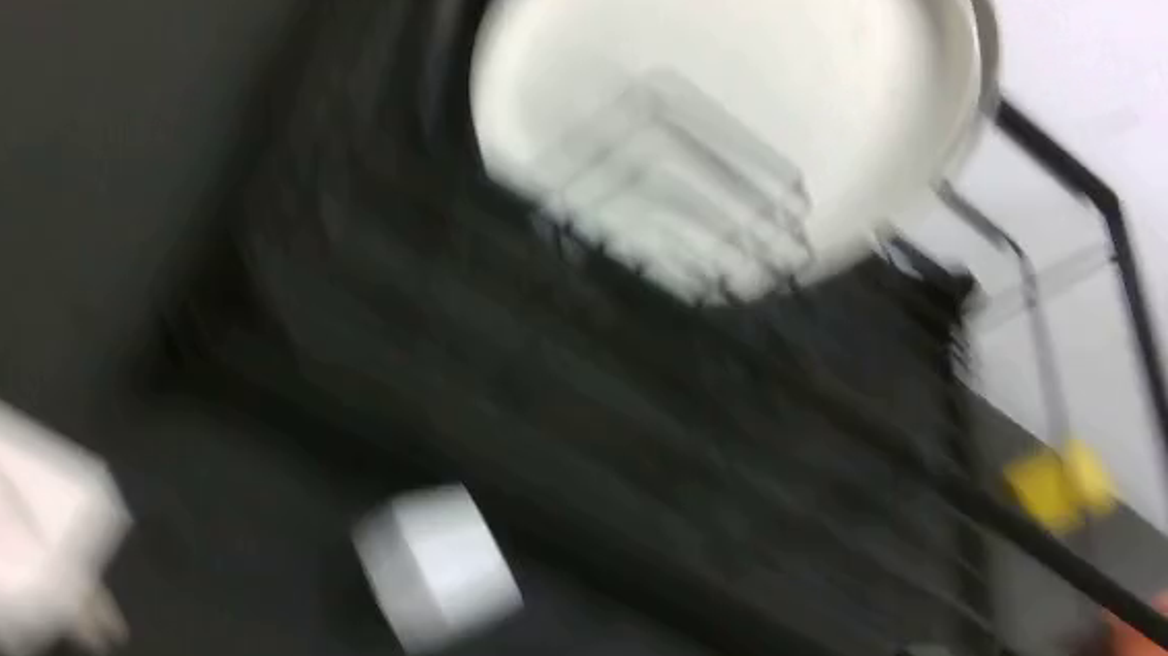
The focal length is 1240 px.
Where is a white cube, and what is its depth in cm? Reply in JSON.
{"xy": [432, 560], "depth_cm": 42.3}
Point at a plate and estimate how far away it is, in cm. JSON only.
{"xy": [725, 91], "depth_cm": 52.0}
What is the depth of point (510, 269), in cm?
54.7
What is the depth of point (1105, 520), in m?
0.818
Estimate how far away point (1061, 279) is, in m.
0.728
